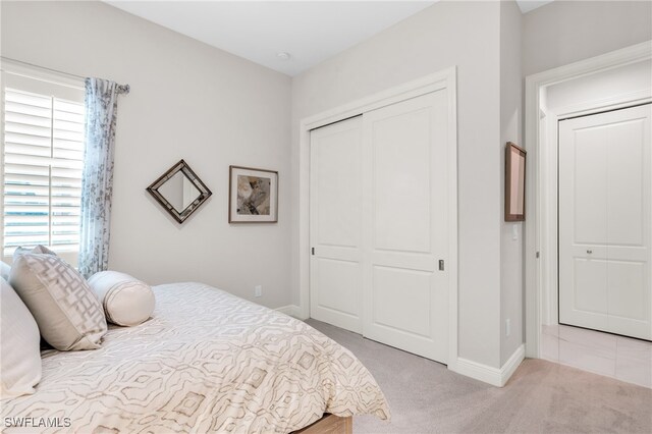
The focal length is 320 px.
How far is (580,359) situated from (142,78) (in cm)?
443

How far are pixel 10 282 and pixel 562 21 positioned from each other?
3.77 m

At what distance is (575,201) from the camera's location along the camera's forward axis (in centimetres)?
359

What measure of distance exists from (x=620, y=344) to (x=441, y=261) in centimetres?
212

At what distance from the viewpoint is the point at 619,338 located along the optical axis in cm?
321

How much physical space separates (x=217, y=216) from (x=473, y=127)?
246cm

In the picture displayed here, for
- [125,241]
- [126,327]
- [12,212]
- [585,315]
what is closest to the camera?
[126,327]

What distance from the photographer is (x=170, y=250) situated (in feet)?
9.59

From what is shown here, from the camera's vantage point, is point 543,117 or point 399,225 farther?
point 543,117

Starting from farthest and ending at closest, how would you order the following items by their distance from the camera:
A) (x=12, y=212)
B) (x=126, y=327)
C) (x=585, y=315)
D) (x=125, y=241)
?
(x=585, y=315) → (x=125, y=241) → (x=12, y=212) → (x=126, y=327)

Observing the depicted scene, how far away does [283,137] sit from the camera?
151 inches

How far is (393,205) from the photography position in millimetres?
2930

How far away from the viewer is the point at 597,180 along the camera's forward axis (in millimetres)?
3453

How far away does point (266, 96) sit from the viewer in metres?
3.67

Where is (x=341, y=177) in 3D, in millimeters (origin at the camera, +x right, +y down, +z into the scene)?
(169, -420, 3428)

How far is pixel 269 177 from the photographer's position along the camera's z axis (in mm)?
3684

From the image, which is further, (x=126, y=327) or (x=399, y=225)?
(x=399, y=225)

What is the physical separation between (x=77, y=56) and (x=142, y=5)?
0.66 meters

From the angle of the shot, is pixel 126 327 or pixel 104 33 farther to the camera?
pixel 104 33

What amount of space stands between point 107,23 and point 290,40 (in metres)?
1.53

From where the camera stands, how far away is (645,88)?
10.2ft

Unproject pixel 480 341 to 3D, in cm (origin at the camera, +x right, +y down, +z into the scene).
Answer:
(113, 92, 236)

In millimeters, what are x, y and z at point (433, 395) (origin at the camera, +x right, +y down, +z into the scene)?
(714, 1188, 2129)
